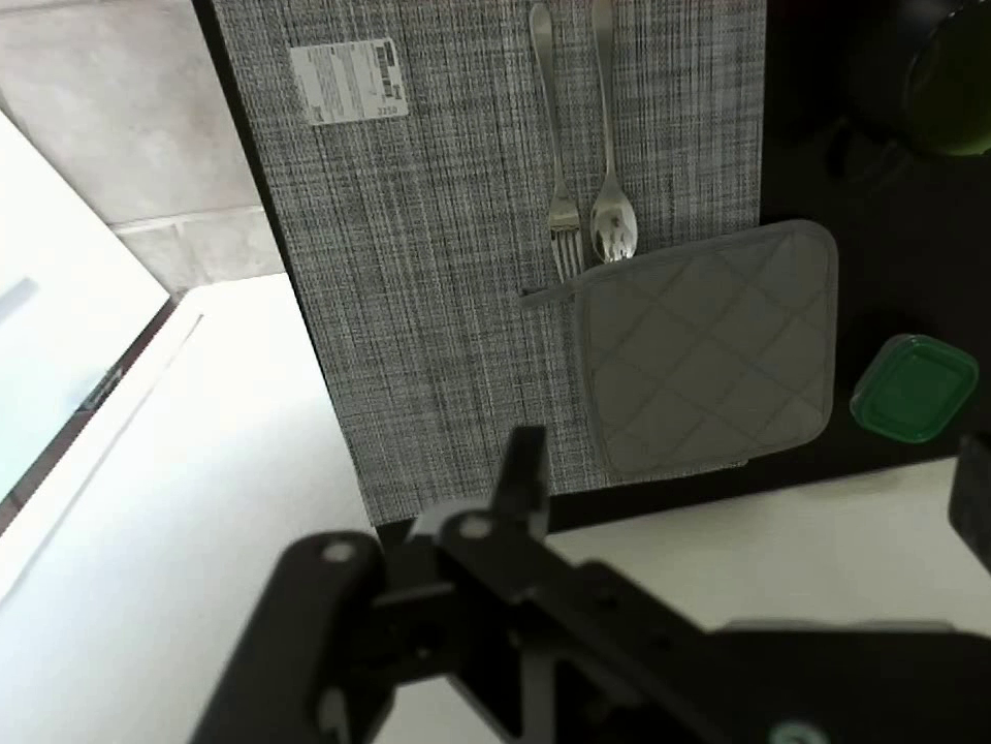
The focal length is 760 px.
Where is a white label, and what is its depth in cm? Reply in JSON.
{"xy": [349, 75], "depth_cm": 46.1}
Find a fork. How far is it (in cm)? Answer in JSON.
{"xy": [565, 218], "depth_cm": 52.5}
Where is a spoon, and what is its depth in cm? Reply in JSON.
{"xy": [611, 213], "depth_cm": 52.7}
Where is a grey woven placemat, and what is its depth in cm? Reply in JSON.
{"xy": [409, 194], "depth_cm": 50.3}
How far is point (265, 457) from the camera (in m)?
0.828
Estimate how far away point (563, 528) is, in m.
0.676
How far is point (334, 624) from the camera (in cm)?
9.2
